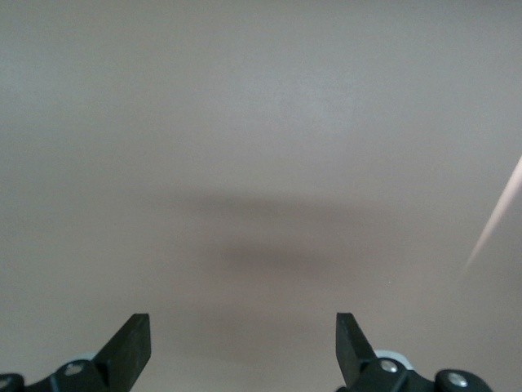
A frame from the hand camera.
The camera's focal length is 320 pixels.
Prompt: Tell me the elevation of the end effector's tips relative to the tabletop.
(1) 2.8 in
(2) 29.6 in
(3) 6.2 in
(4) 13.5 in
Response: 4

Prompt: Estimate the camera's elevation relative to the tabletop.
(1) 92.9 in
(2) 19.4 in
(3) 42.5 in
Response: 2

